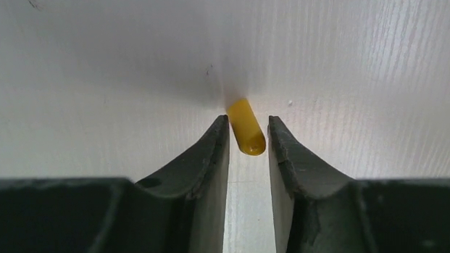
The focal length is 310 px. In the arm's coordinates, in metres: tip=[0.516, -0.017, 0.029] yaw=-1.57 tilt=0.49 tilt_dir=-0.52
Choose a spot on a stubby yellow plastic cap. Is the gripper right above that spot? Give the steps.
Stubby yellow plastic cap: pixel (245, 125)
Going straight down, the gripper lands at: (249, 120)
Error right in the picture ≈ -0.003 m
Error up in the picture ≈ 0.003 m
Picture right, in the arm's axes = (cos(yaw), sin(yaw)) = (cos(-1.57), sin(-1.57)) = (0.001, -1.000)
Picture up, in the arm's axes = (-sin(yaw), cos(yaw)) = (1.000, 0.001)
Move = error right × picture right + error up × picture up = -0.003 × (0.001, -1.000) + 0.003 × (1.000, 0.001) = (0.003, 0.003) m
New position = tip + move = (0.516, -0.017) + (0.003, 0.003) = (0.519, -0.014) m
Length of the move = √(0.003² + 0.003²) = 0.004 m
Lined up (within 0.02 m)? 0.004 < 0.02, so yes
